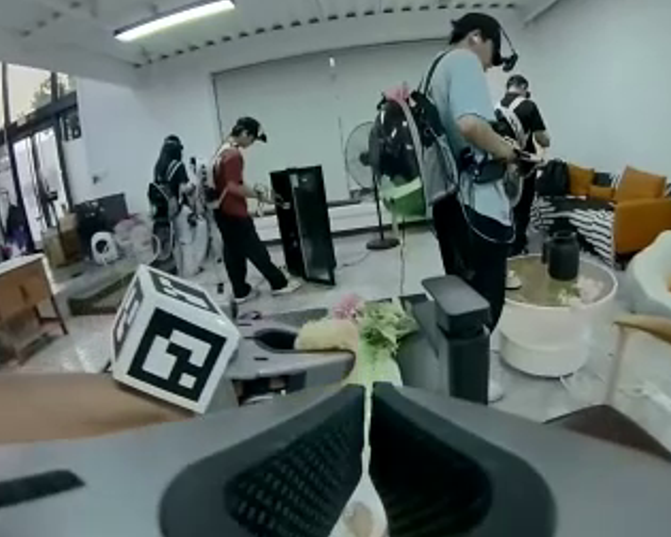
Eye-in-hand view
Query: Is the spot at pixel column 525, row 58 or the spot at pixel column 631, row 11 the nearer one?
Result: It looks like the spot at pixel column 631, row 11 is nearer.
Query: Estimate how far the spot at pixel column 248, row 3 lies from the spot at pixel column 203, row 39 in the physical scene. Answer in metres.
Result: roughly 1.09m
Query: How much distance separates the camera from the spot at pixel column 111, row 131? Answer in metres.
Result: The camera is 4.14m from the spot at pixel column 111, row 131.
